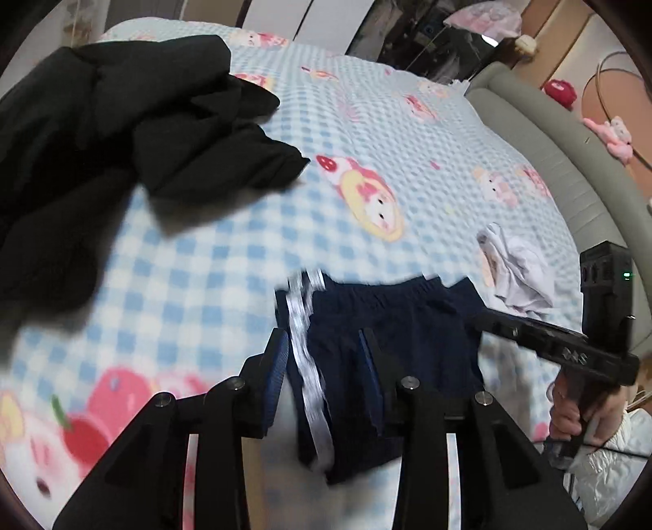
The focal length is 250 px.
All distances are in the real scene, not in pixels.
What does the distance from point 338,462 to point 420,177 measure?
1.476 feet

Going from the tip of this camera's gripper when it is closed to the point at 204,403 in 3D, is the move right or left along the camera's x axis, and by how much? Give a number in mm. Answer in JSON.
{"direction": "left", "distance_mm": 37}

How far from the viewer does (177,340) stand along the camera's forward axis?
13.3 cm

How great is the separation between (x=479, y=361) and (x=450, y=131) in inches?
27.40

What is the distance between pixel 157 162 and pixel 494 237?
0.471 meters

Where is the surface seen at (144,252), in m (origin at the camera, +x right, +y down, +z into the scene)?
(-0.131, -0.013, 0.153)

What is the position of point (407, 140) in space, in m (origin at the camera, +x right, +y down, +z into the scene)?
(0.200, -0.300, 0.497)

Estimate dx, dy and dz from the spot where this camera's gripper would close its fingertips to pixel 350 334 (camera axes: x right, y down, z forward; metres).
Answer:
(0.019, 0.005, 0.023)

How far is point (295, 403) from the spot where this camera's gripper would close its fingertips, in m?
0.050

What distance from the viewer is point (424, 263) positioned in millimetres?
268

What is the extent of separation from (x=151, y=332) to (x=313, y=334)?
10.4 cm

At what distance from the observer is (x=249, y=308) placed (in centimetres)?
16.0

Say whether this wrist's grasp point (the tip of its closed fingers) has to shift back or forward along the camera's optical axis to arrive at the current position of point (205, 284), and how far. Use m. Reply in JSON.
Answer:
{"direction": "forward", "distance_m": 0.031}

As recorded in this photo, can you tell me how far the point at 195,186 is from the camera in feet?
0.512

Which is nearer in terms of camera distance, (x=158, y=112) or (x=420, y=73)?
(x=158, y=112)

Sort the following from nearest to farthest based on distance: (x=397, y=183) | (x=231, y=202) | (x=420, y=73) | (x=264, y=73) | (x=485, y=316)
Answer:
(x=485, y=316), (x=231, y=202), (x=397, y=183), (x=264, y=73), (x=420, y=73)

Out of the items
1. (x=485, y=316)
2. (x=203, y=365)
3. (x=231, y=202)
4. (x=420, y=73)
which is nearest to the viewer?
(x=203, y=365)

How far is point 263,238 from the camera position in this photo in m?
0.194

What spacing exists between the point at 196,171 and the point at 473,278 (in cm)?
34.0

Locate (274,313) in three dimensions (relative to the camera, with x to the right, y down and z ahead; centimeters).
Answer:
(-3.1, 2.9, 16.7)

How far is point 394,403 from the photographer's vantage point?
7.2cm

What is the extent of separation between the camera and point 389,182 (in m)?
0.342

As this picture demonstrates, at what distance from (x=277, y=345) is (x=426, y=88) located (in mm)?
1114

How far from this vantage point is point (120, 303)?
0.418 ft

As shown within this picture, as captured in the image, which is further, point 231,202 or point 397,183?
point 397,183

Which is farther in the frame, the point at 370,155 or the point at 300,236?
the point at 370,155

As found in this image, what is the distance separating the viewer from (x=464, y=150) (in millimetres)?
574
